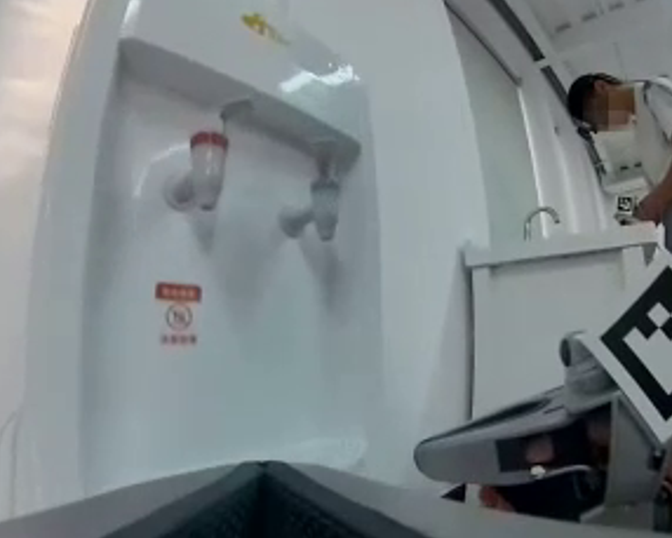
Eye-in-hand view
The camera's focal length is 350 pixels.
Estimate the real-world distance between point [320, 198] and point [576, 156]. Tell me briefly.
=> Just about 426.9 centimeters.
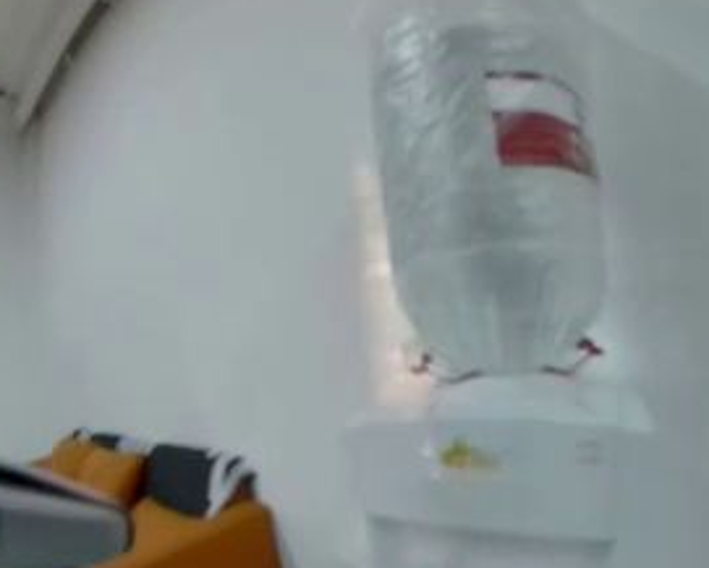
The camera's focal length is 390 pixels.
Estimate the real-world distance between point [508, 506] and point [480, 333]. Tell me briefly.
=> Just about 17.1 centimeters.
